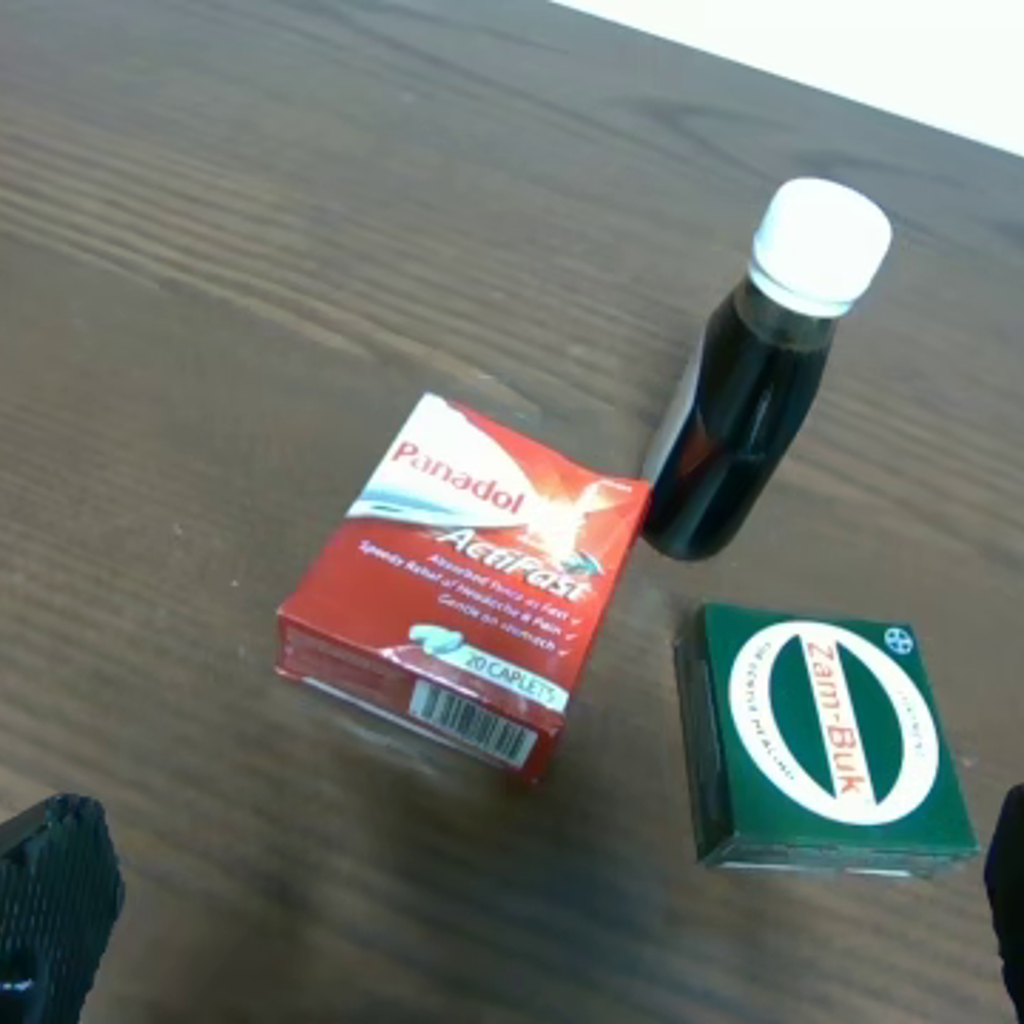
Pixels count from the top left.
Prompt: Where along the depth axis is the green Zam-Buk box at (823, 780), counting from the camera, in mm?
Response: 221 millimetres

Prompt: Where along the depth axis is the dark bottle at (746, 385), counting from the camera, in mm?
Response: 241 millimetres

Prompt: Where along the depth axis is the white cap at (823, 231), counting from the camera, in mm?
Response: 219 millimetres

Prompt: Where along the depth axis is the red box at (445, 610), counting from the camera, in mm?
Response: 223 millimetres

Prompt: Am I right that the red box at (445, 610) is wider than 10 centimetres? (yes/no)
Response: no

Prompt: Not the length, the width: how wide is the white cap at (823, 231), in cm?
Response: 3 centimetres

